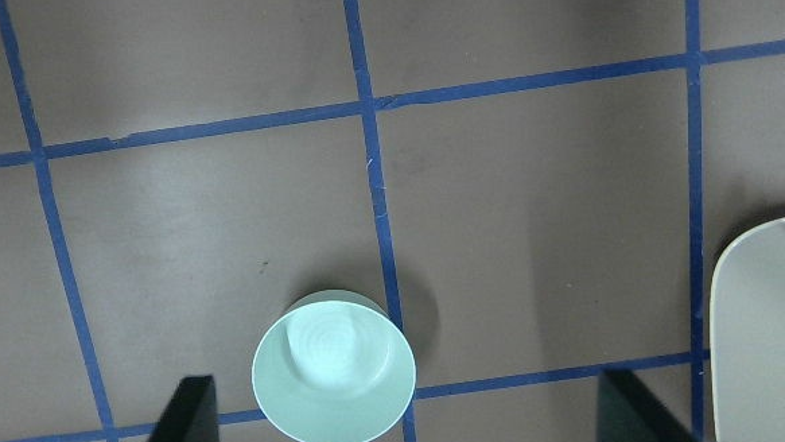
Operator question: is the mint-green bowl @ <334, 368> to the gripper's left in this view? -> yes
How far should the end effector advance along its axis to be level with the mint-green bowl @ <334, 368>? -> ~324 mm
